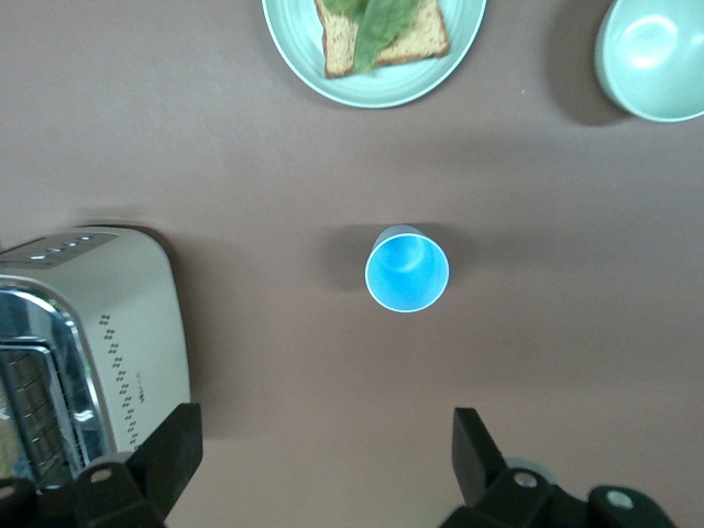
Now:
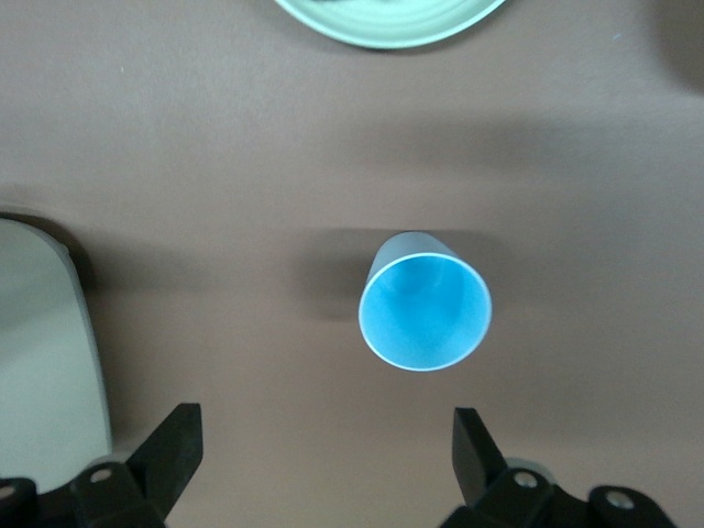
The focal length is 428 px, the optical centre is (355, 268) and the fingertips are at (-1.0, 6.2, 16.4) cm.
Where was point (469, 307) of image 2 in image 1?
[436, 269]
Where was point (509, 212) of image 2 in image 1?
[464, 208]
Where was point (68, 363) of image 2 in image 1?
[168, 325]
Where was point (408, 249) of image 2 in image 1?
[394, 232]
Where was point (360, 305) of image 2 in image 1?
[366, 274]
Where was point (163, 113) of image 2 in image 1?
[230, 153]
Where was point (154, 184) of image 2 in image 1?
[223, 200]
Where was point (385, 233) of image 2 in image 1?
[381, 227]
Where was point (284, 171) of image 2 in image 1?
[310, 187]
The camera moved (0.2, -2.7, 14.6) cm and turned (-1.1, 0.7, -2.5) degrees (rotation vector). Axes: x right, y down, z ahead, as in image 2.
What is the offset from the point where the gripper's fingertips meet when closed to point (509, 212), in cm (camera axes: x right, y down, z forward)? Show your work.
Match in image 1: (464, 208)
Lens distortion: small
With the camera's turn undone = (464, 208) rotated by (1.1, -0.7, 2.5) degrees = (461, 205)
Shift in x = 461 - 509 = -48 px
Pixels from centre = 461 - 355 = 106 px
Depth = (focal length * move right - pixels from centre * move ahead) / shift = (428 * 0.2 - 106 * 14.6) / (-48) = (85.6 - 1547.6) / (-48) = -1462 / (-48) = 30.5 cm
Right of the camera = (x - centre x) * depth / focal length = (509 - 355) * 30.5 / 428 = 11.0 cm
Down from the camera = (y - centre y) * depth / focal length = (212 - 268) * 30.5 / 428 = -4.0 cm
From the fingertips = (right, down, depth) - fingertips = (11.0, -4.0, 30.5) - (-1.0, 6.2, 16.4) = (12.0, -10.2, 14.1) cm
Between the fingers? no
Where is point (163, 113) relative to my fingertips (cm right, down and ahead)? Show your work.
Match in image 1: (230, 153)
Lens distortion: small
With the camera's turn undone = (230, 153) rotated by (1.1, -0.7, 2.5) degrees = (229, 138)
Shift in x = 229 - 163 = 66 px
Pixels from centre = 229 - 355 = -126 px
Depth = (focal length * move right - pixels from centre * move ahead) / shift = (428 * 0.2 - (-126) * 14.6) / 66 = (85.6 - (-1839.6)) / 66 = 1925.2 / 66 = 29.2 cm
Right of the camera: about -13.2 cm
Down from the camera: about -10.7 cm
From the fingertips = (right, down, depth) - fingertips = (-13.2, -10.7, 29.2) - (-1.0, 6.2, 16.4) = (-12.2, -16.9, 12.8) cm
Between the fingers? no
